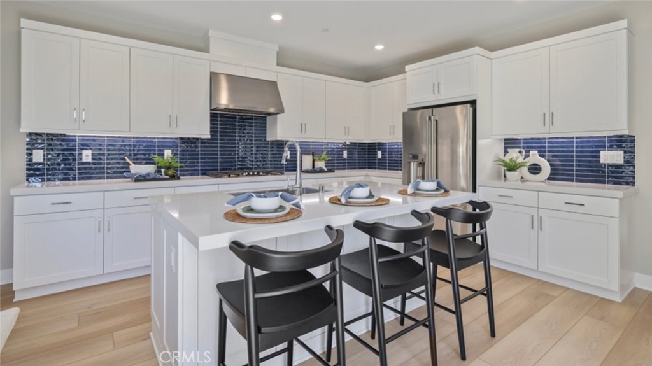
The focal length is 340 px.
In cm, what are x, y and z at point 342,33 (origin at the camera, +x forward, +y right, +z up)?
(392, 19, 173)

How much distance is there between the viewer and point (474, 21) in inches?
140

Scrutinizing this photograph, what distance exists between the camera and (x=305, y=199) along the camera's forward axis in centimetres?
206

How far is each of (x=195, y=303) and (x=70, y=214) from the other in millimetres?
2054

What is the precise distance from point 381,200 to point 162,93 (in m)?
2.72

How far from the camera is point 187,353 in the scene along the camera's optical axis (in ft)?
5.06

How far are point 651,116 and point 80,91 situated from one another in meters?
5.05

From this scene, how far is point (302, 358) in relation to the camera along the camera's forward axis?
193 centimetres

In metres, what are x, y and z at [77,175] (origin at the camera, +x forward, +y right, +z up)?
(3.36, -2.46, 0.07)

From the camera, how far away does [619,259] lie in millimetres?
2707

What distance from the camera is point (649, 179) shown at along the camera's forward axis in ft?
9.68

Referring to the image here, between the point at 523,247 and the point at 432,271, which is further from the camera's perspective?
the point at 523,247

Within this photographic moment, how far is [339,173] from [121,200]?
2632 mm

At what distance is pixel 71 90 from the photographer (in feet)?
10.0

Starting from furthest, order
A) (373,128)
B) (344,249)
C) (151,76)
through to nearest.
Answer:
(373,128) → (151,76) → (344,249)

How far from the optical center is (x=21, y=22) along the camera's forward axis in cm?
283

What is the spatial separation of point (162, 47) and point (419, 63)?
2.89 metres

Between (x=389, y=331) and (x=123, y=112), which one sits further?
(x=123, y=112)

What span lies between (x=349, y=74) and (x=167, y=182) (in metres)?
3.46

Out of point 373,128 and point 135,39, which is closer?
point 135,39

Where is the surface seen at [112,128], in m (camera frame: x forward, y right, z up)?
(3.27, -2.06, 0.52)

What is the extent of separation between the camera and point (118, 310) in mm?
2537

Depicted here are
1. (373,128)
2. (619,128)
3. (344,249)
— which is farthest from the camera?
(373,128)
